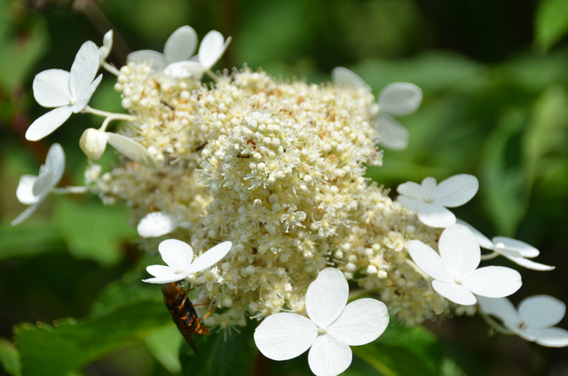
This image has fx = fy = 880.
What's the distance to the four-petaled white flower at 462,268 from the camera position? -> 7.2 inches or so.
From this vantage point, how far off is the small fly on flower at 184,313? -> Roughly 7.2 inches.
Judge whether the white petal at 285,335 lies more than 14 inches away from the camera. -> No
